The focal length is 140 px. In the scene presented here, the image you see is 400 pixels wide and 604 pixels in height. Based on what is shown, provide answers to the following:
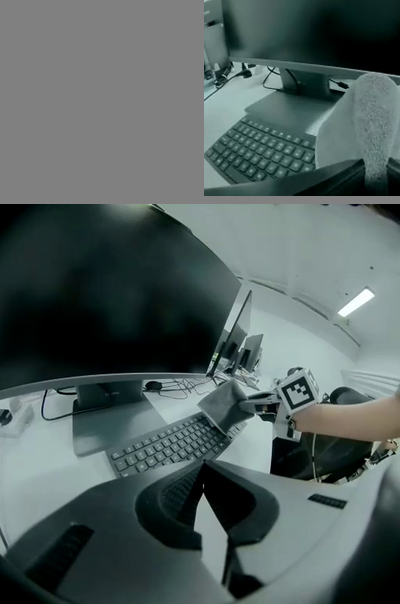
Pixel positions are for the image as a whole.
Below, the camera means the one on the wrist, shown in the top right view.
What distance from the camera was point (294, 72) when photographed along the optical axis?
0.417 m

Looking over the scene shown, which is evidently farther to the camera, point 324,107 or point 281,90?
point 281,90

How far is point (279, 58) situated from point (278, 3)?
0.116 m

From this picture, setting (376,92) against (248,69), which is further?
(248,69)

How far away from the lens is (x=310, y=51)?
10.61 inches

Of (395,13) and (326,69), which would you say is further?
(326,69)

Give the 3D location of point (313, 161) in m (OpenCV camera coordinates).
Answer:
(0.012, 0.093, 0.213)

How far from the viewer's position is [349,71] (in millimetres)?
230

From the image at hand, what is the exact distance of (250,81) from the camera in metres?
0.613

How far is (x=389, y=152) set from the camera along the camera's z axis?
86mm

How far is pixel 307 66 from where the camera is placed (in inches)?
11.42

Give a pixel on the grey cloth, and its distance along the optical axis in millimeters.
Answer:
(365, 122), 98 millimeters

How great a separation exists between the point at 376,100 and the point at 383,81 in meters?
0.018

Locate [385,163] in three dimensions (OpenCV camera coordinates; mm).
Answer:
(52, 47, 84)

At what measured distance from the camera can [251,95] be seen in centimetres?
52.6

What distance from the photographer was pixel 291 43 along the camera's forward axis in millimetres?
295

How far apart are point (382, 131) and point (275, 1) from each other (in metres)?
0.307

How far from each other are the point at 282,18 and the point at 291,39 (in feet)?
0.149
